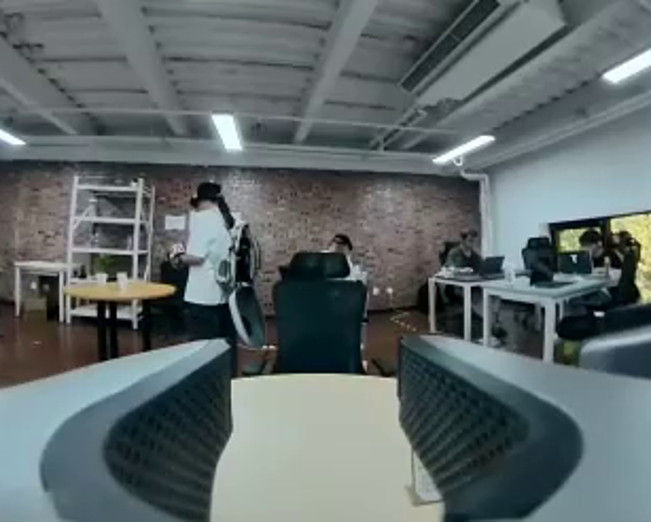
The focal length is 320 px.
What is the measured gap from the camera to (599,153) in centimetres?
316.2

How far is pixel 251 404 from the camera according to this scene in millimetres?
805

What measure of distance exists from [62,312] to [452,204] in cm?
607.4

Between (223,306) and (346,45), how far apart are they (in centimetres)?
205.6

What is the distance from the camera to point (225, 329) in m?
2.156

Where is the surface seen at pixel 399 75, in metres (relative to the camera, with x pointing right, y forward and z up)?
(0.786, 2.853, 1.853)

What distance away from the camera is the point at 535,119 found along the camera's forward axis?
11.746 ft

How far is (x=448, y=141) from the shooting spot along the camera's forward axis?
4724mm

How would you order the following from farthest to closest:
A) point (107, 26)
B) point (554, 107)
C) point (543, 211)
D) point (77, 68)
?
point (543, 211)
point (554, 107)
point (77, 68)
point (107, 26)

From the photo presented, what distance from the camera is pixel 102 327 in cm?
229.4

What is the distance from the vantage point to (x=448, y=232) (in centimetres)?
530.2

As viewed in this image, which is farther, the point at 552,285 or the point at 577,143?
the point at 577,143

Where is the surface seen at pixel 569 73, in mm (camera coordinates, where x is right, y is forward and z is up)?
(2703, 2602, 1866)

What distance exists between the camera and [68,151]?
3.714 m

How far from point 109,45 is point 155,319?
11.202 feet

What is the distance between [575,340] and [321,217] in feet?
11.577
